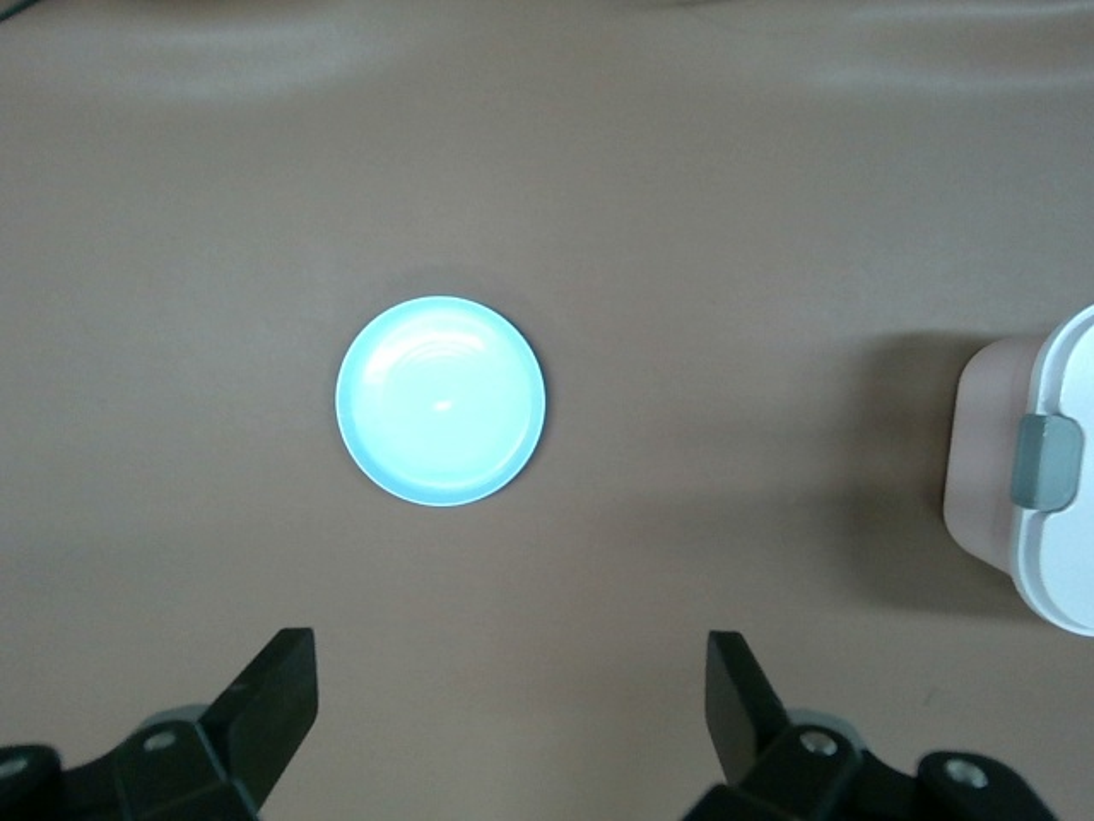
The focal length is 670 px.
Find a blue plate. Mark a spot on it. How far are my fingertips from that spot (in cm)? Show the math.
Where the fingertips would meet: at (510, 668), depth ≈ 16.4 cm
Blue plate: at (443, 402), depth ≈ 59.8 cm
Forward = object depth - fingertip depth = 59.8 - 16.4 = 43.4 cm
Right of the fingertips ≈ -8.8 cm
Down from the fingertips ≈ -7.6 cm
Straight-line distance = √(forward² + right² + down²) = √(43.4² + (-8.8)² + (-7.6)²) = 44.9 cm
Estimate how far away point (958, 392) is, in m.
0.59
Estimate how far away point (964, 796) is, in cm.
9.1
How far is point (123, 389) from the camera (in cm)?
61.0
